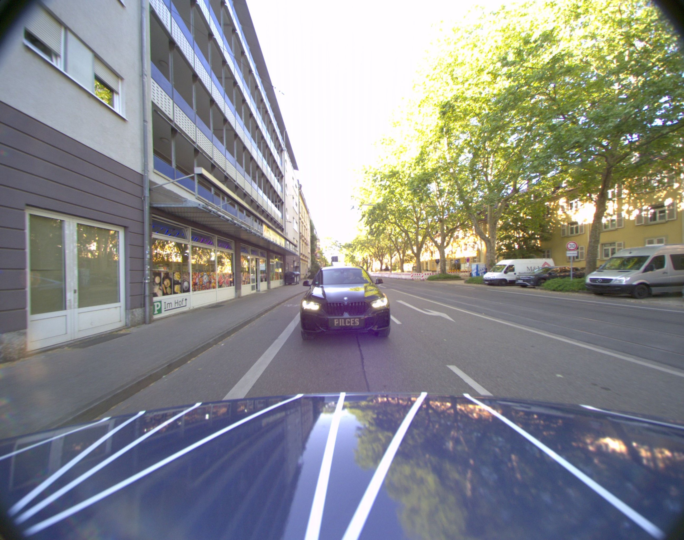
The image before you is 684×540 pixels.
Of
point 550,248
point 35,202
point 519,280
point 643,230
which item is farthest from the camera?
point 550,248

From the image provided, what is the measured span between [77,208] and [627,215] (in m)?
37.0

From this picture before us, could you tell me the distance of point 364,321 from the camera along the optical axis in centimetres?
473

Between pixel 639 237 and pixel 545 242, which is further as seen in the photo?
pixel 545 242

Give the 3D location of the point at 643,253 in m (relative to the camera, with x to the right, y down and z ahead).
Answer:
(14.94, -0.94, 11.94)

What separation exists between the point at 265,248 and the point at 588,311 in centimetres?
1710

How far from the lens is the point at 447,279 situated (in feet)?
110

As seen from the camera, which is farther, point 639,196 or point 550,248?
point 550,248

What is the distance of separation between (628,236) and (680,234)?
11.4 ft

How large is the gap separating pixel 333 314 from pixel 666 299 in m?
17.3

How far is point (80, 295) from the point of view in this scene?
16.0 ft

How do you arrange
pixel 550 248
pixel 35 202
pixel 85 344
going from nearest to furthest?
1. pixel 35 202
2. pixel 85 344
3. pixel 550 248

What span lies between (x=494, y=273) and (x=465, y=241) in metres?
31.3

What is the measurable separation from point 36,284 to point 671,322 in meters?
14.7

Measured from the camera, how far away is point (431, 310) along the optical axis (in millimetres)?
9593

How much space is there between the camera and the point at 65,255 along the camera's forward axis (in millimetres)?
4569

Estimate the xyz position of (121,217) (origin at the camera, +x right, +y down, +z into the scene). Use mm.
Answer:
(-5213, -1305, 5647)

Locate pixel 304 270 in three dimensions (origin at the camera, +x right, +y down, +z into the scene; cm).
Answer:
(-698, -43, 4269)

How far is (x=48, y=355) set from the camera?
13.9ft

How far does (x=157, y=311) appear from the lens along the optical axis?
6.94 meters

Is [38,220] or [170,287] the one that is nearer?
[38,220]

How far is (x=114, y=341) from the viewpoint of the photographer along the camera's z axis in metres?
5.26

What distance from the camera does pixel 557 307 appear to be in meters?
9.64
